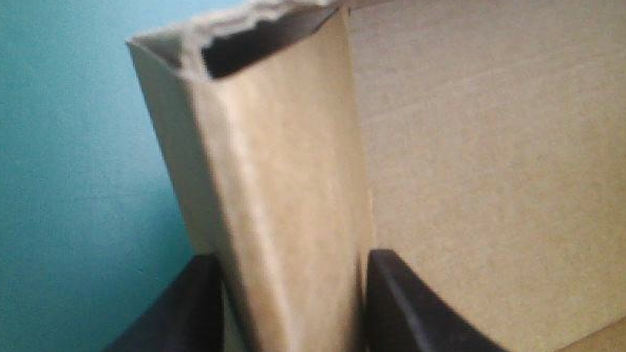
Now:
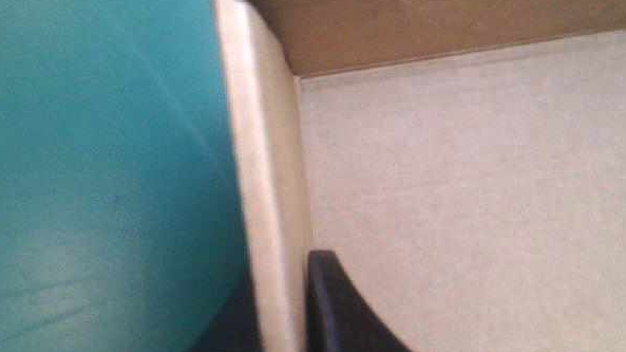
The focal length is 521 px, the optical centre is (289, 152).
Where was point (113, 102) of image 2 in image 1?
[25, 94]
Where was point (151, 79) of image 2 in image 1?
[50, 83]
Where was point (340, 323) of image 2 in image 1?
on the gripper
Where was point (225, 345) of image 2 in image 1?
on the gripper
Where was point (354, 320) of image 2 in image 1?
on the gripper
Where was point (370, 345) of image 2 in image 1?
on the gripper
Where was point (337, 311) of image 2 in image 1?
on the gripper
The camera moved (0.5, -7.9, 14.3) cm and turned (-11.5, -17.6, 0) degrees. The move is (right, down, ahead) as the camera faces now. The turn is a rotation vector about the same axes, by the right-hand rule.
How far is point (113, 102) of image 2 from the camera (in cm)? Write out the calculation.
Same point in image 1: (25, 94)
Lens distortion: small
Corrected for the turn = (25, 94) rotated by (11.5, 17.6, 0) degrees = (198, -5)
Parallax in y = -5 − 102 = -107 px
Pixels from centre = -5 − 152 = -157 px
Depth = (focal length × move down − pixels from centre × move ahead) ÷ parallax = (521 × (-7.9) − (-157) × 14.3) ÷ (-107) = (-4115.9 − (-2245.1)) ÷ (-107) = -1870.8 ÷ (-107) = 17.5 cm
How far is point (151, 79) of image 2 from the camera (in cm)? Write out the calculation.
Same point in image 1: (50, 83)
Lens distortion: small
Corrected for the turn = (50, 83) rotated by (11.5, 17.6, 0) degrees = (219, -17)
Parallax in y = -17 − 79 = -96 px
Pixels from centre = -17 − 152 = -169 px
Depth = (focal length × move down − pixels from centre × move ahead) ÷ parallax = (521 × (-7.9) − (-169) × 14.3) ÷ (-96) = (-4115.9 − (-2416.7)) ÷ (-96) = -1699.2 ÷ (-96) = 17.7 cm
